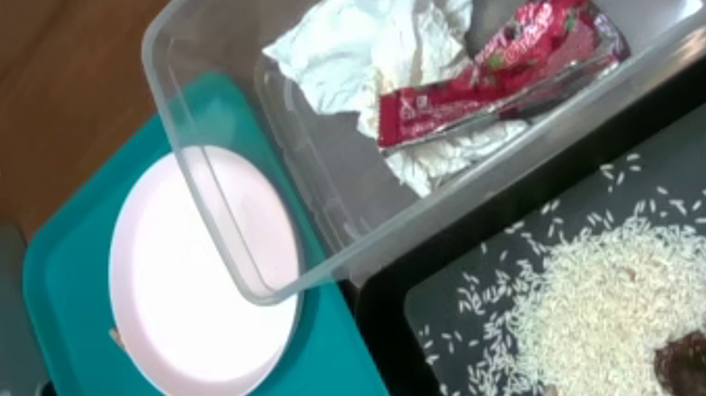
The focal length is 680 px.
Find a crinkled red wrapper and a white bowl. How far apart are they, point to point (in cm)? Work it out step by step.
Crinkled red wrapper: at (559, 34), depth ≈ 35.1 cm
White bowl: at (203, 340), depth ≈ 50.6 cm
Difference in the image plane ≈ 28.9 cm
Depth difference = 50.6 - 35.1 = 15.5 cm
Straight-line distance = sqrt(difference in the image plane^2 + depth difference^2) = sqrt(28.9^2 + 15.5^2) = 32.8 cm
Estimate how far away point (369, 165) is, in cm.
43.3
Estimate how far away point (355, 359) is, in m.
0.44
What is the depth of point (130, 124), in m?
0.56
